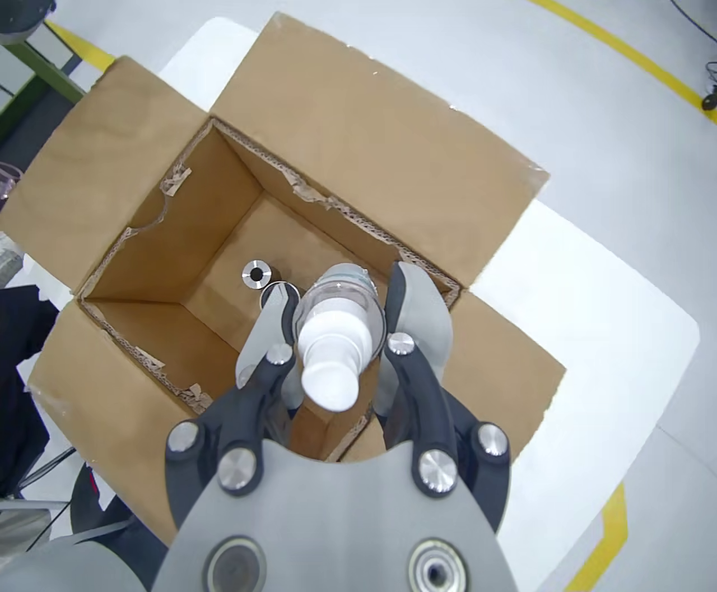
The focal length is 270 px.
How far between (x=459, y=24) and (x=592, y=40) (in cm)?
64.6

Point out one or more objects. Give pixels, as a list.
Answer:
- clear cylindrical bottle [337, 313]

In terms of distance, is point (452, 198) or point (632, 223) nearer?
point (452, 198)

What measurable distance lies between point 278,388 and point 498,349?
206mm

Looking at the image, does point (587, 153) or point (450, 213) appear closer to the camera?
point (450, 213)

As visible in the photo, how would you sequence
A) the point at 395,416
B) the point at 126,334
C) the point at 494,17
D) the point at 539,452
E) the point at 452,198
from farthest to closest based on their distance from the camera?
1. the point at 494,17
2. the point at 539,452
3. the point at 126,334
4. the point at 452,198
5. the point at 395,416

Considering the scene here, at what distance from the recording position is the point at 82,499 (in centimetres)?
59.7

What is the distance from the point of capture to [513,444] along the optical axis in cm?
21.6

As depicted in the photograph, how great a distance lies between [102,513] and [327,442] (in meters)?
0.751

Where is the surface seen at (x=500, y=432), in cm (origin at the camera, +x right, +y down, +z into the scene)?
(4.2, 4.1, 7.0)

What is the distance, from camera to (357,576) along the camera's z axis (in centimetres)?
4.3

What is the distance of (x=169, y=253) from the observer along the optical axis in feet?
1.070

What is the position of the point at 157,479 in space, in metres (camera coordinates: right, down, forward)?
(-0.172, 0.178, 0.230)

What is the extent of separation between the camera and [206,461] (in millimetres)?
68

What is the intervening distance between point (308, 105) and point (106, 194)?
0.217m

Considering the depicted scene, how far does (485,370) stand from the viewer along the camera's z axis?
8.74 inches

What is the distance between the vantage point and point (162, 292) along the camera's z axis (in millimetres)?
356

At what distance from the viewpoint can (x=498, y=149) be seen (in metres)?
0.220
